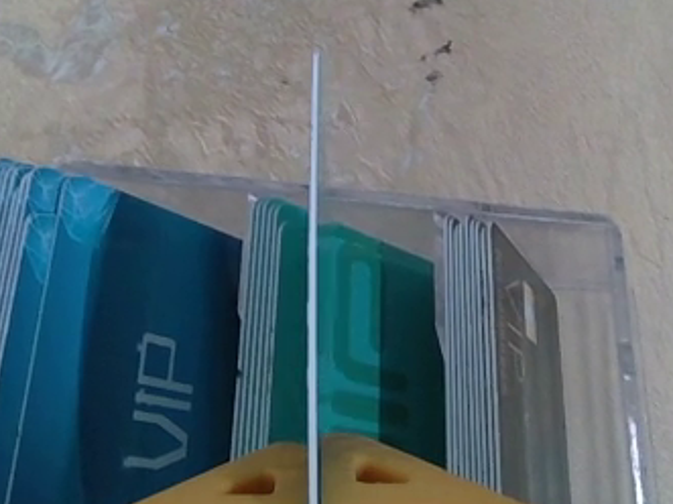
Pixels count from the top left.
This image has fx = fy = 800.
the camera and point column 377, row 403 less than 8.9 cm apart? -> No.
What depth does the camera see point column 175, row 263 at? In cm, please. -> 13.2 cm from the camera.
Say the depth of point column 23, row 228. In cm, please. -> The depth is 11.3 cm.
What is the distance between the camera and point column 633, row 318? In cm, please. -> 18.8 cm from the camera.
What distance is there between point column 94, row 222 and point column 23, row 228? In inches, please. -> Looks like 0.5 in.
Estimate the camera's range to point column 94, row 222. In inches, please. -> Around 4.8 in.
